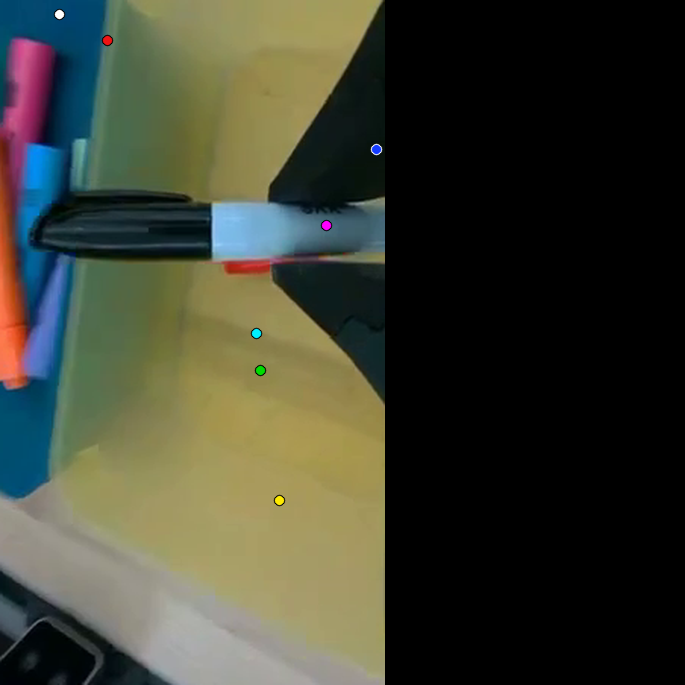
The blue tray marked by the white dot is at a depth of 18.3cm.
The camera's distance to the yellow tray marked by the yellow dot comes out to 21.1cm.
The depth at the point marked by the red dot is 13.6cm.
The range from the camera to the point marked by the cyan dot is 20.3cm.
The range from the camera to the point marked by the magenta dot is 9.8cm.
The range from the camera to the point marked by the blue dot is 6.8cm.
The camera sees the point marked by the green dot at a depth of 20.5cm.
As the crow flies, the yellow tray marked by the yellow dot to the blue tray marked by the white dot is 21.8cm.
